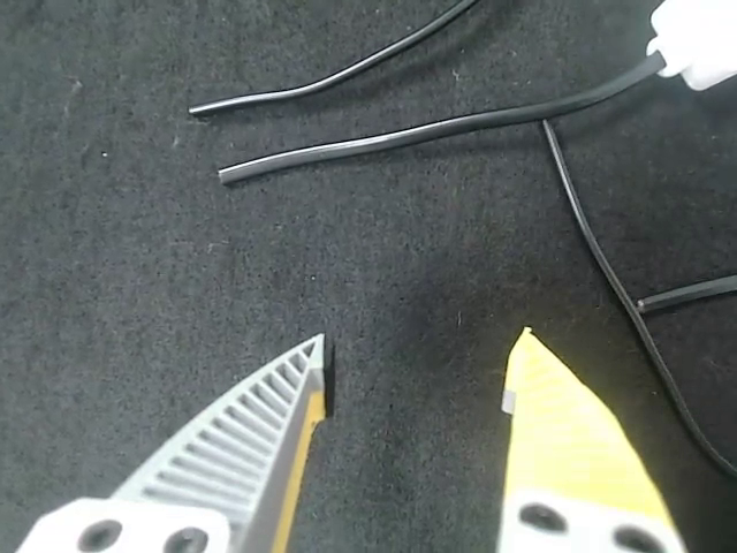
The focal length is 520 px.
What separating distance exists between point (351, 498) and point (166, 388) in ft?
0.219

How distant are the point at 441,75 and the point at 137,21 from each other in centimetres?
9.5

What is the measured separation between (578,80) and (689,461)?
12.0 centimetres

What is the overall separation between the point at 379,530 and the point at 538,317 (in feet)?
0.268

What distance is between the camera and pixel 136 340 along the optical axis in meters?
0.164

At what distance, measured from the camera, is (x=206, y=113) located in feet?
0.528

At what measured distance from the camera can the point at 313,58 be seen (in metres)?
0.161

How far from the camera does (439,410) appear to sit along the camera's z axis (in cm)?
16.1

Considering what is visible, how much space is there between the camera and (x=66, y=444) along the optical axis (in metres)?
0.165

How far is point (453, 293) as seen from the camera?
160mm

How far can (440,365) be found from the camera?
161 mm

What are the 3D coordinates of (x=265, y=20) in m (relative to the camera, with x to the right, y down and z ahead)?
(-0.028, -0.077, 0.161)

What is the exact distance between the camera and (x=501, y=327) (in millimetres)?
160

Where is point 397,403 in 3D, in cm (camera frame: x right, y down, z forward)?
(1.3, 4.1, 16.1)

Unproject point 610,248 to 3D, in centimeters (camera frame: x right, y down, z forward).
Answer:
(7.7, -0.7, 15.9)

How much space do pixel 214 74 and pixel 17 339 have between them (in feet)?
0.339

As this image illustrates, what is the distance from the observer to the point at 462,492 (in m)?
0.161

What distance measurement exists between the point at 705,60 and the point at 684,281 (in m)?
0.063
